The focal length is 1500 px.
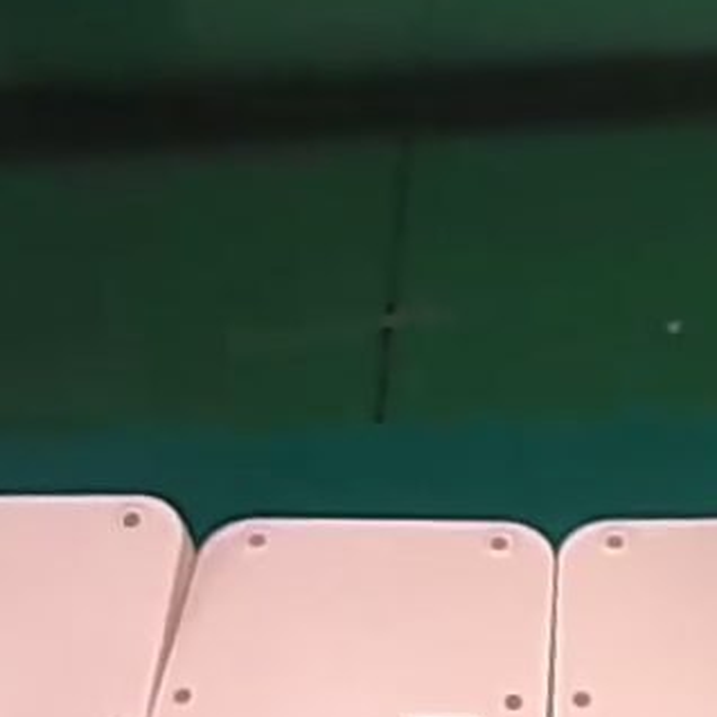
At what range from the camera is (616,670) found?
1.205 feet

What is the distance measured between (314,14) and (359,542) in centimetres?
52.9

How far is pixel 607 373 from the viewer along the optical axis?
51.2 centimetres

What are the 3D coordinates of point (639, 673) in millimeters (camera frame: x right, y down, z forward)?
(69, 77, 365)

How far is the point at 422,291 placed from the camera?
0.564 meters

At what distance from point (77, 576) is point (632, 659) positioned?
0.479 feet

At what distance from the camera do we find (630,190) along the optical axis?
637 millimetres

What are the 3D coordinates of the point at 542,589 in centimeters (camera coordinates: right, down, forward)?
(4.8, 6.0, 39.0)

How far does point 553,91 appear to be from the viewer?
0.905m

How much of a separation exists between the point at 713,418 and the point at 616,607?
0.122 meters

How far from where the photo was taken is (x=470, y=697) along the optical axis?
1.206 feet

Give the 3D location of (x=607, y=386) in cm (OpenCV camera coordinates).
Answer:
(8.5, 1.0, 50.4)

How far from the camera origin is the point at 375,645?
1.263ft

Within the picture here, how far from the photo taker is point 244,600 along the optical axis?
1.323ft

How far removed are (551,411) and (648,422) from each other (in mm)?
32

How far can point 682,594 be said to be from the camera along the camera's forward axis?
0.383m

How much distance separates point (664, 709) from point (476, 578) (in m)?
0.064

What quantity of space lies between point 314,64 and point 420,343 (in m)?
0.383
